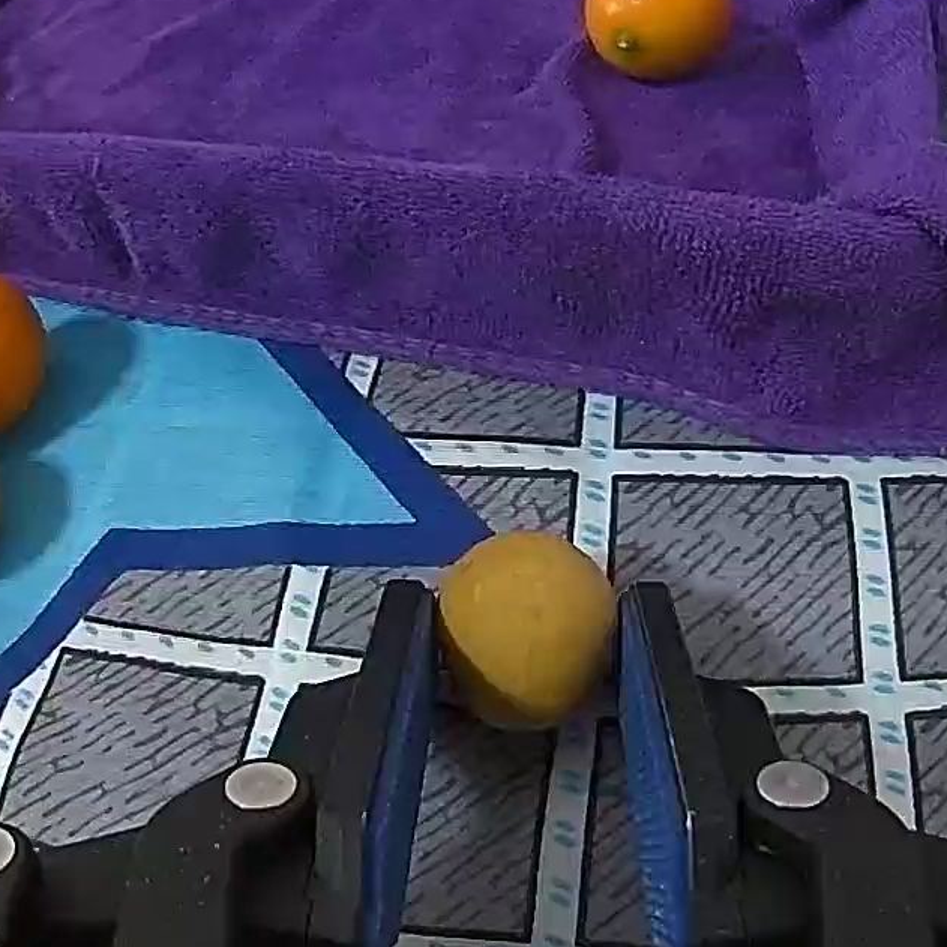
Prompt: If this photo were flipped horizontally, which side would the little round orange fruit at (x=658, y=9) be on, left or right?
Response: left

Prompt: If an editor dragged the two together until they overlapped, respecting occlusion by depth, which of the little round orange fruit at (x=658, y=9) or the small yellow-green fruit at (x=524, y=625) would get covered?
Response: the little round orange fruit

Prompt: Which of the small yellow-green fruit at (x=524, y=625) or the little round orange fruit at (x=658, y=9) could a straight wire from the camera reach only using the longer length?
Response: the little round orange fruit

